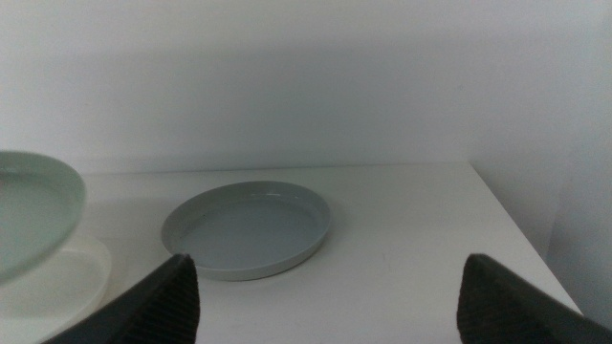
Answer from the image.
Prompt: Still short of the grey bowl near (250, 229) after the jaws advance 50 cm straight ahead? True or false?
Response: false

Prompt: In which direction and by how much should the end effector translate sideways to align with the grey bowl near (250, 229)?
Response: 7.2 cm left

